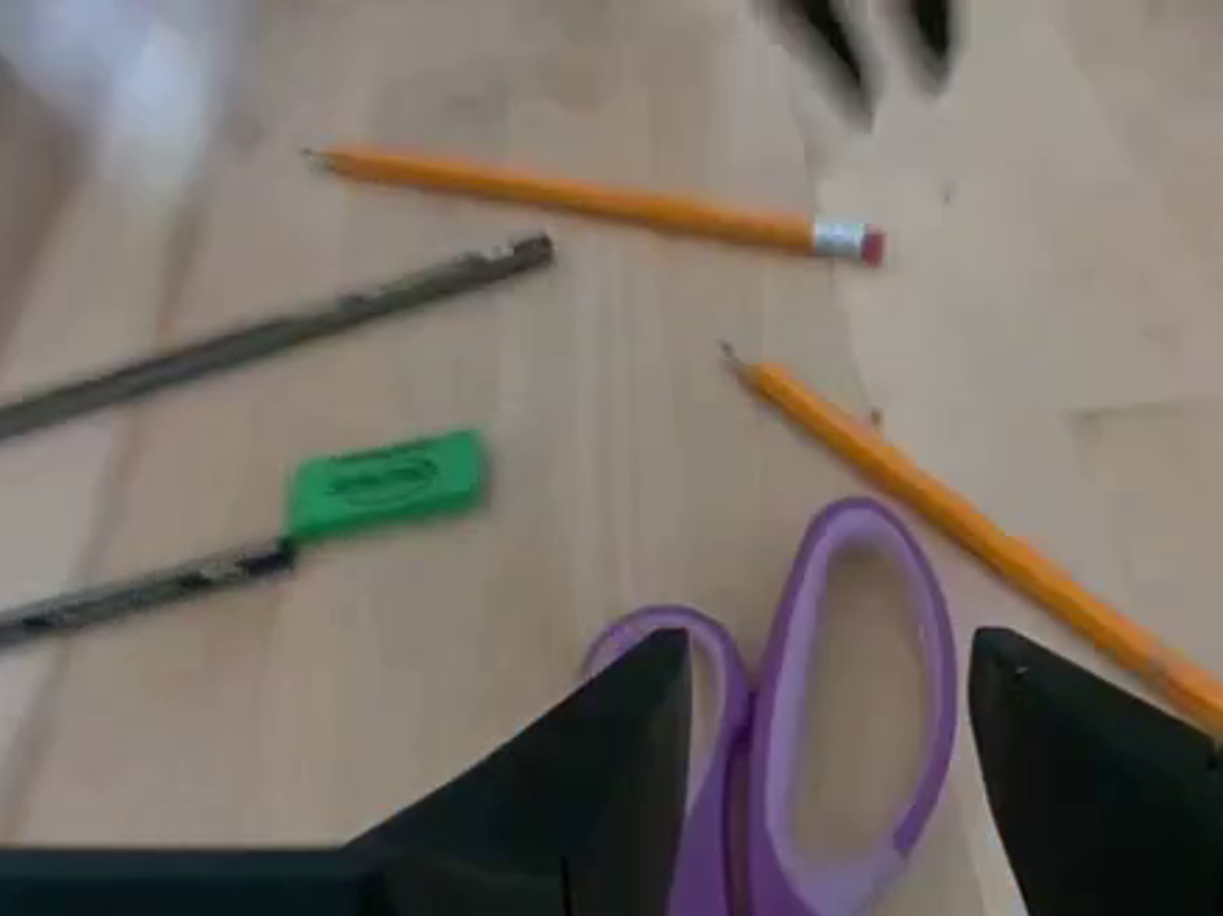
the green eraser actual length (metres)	0.05
